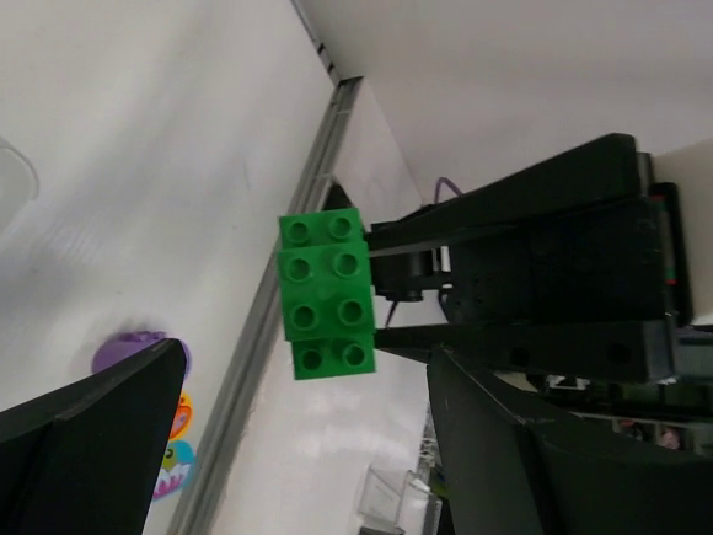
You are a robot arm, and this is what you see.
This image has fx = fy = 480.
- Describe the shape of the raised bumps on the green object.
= round, like short cylinders
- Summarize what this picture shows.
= A black robotic gripper reaching in from the right holds green studded toy bricks above a white surface with a metal edge, with the dark jaws of another gripper at the bottom and colorful toy-like items at the lower left.
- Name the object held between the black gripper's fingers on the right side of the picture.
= a green studded toy brick
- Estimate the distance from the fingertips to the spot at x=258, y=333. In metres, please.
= 0.349
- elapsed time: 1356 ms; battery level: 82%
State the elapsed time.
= 1356 ms
